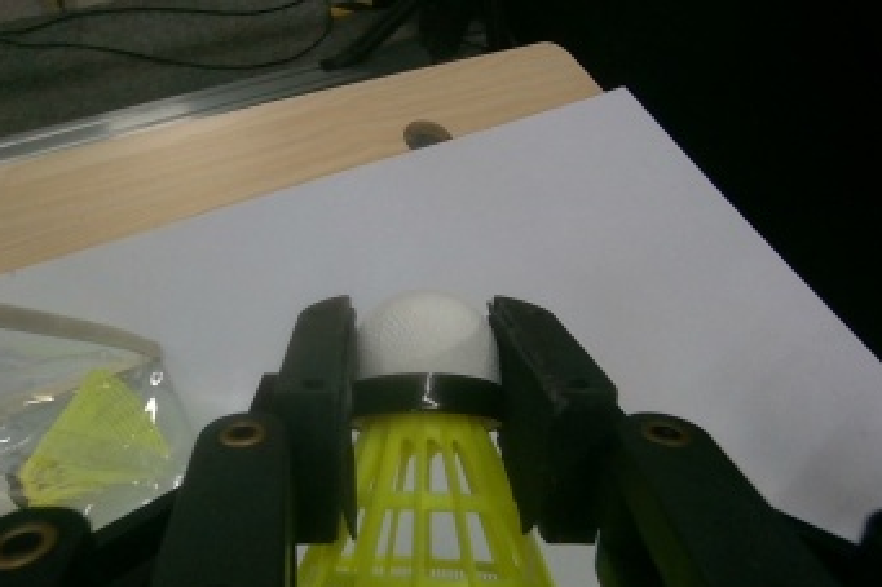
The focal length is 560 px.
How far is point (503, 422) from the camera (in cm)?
9.1
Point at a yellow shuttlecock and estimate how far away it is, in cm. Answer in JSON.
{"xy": [102, 448], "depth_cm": 27.5}
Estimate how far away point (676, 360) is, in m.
0.444
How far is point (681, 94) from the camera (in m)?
1.021
